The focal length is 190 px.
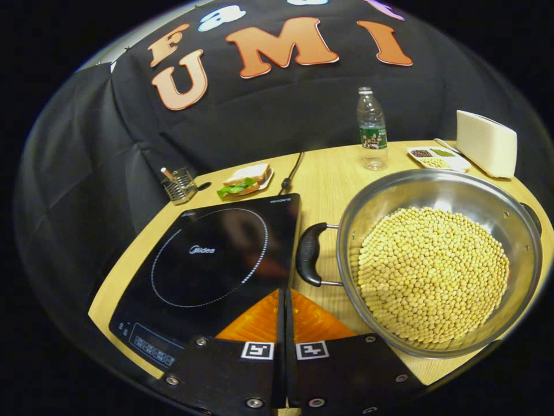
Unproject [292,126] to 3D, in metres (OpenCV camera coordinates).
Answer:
(0.056, -0.341, 0.624)

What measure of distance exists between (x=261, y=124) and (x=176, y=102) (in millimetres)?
420

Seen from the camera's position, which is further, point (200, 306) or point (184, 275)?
point (184, 275)

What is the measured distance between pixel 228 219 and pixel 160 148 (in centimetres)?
78.5

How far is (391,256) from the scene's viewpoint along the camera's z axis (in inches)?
7.31

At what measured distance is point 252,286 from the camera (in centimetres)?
17.1

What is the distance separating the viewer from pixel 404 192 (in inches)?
8.86

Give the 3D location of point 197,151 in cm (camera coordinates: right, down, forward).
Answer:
(-36.5, -29.4, 75.1)

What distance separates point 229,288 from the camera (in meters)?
0.175

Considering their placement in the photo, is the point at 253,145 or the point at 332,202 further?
the point at 253,145

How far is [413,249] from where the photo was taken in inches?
7.06

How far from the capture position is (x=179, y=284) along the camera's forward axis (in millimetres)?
190

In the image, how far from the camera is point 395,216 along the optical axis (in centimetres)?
23.0

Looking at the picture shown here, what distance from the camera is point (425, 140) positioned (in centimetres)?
53.0

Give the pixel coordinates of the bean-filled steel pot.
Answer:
(440, 260)

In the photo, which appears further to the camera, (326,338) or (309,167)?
(309,167)

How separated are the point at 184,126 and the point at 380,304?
0.906 meters

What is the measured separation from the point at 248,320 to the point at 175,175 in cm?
53.3
